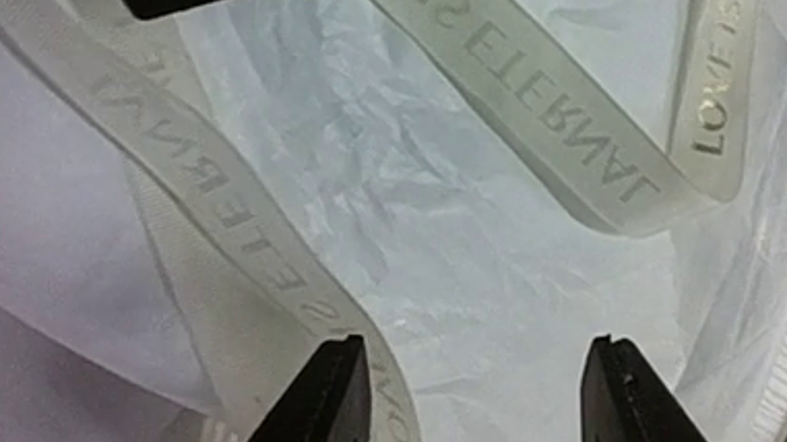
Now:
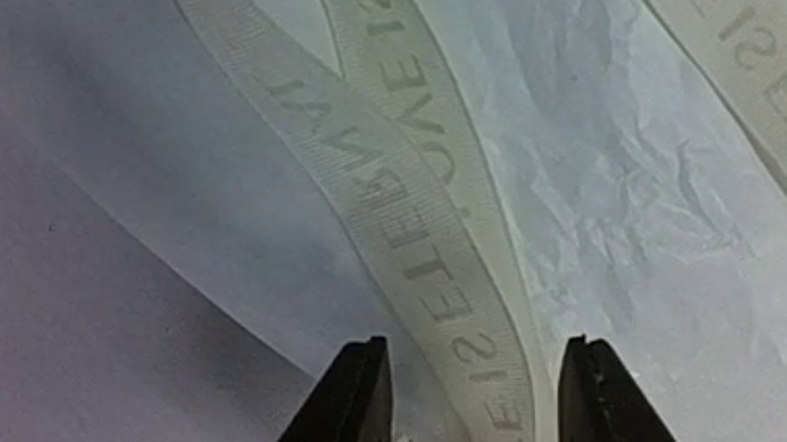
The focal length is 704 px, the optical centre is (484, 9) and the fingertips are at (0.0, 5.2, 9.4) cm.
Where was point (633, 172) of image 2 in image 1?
[359, 136]
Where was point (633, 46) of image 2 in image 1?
[340, 23]
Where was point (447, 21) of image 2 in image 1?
[181, 20]
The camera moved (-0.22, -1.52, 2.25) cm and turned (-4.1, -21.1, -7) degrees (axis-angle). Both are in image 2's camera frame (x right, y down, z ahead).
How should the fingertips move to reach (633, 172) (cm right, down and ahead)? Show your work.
Same point in image 1: (359, 136)
Lens distortion: small
Without the rotation = (359, 136) rotated by (4.1, 21.1, 7) degrees = (609, 84)
Shift in y = 84 − 172 = -88 px
Pixels from centre = 84 − 9 = 75 px
Depth = (focal length × move down − pixels from centre × move ahead) ÷ shift = (704 × (-1.52) − 75 × 2.25) ÷ (-88) = (-1070.08 − 168.75) ÷ (-88) = -1238.83 ÷ (-88) = 14.1 cm
Right of the camera ≈ 3.1 cm
Down from the camera ≈ 3.4 cm
Offset = (right, down, depth) − fingertips = (3.1, 3.4, 14.1) − (0.0, 5.2, 9.4) = (3.1, -1.8, 4.7) cm
If I closed now, would that point be between the fingertips? no
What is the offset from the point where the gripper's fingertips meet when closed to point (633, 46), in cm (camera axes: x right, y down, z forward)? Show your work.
Same point in image 1: (340, 23)
Lens distortion: small
Without the rotation = (340, 23) rotated by (4.1, 21.1, 7) degrees = (604, -29)
Shift in y = -29 − 46 = -75 px
Pixels from centre = -29 − 9 = -38 px
Depth = (focal length × move down − pixels from centre × move ahead) ÷ shift = (704 × (-1.52) − (-38) × 2.25) ÷ (-75) = (-1070.08 − (-85.5)) ÷ (-75) = -984.58 ÷ (-75) = 13.1 cm
Right of the camera = (x − centre x) × depth ÷ focal length = (633 − 484) × 13.1 ÷ 704 = 2.8 cm
Down from the camera = (y − centre y) × depth ÷ focal length = (46 − 9) × 13.1 ÷ 704 = 0.7 cm
Offset = (right, down, depth) − fingertips = (2.8, 0.7, 13.1) − (0.0, 5.2, 9.4) = (2.8, -4.5, 3.7) cm
If I closed now, would that point be between the fingertips? no
